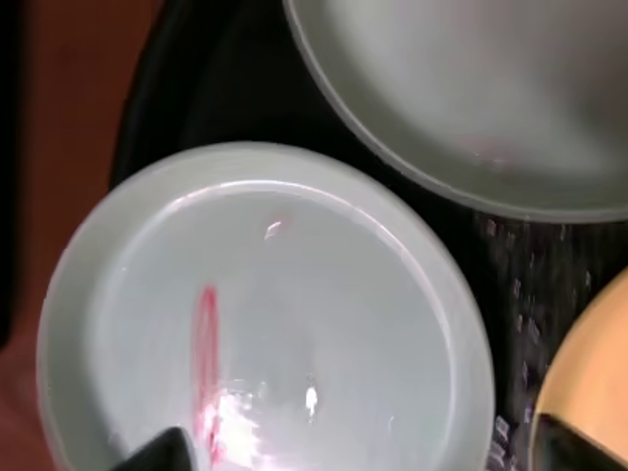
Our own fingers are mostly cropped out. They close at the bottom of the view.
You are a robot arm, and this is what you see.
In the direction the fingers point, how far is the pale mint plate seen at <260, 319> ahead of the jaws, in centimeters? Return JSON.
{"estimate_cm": 11}
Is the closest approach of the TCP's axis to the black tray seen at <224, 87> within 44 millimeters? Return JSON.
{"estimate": false}
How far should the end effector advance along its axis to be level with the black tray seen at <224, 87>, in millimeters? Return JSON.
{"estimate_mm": 151}
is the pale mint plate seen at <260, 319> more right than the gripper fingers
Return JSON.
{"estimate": false}
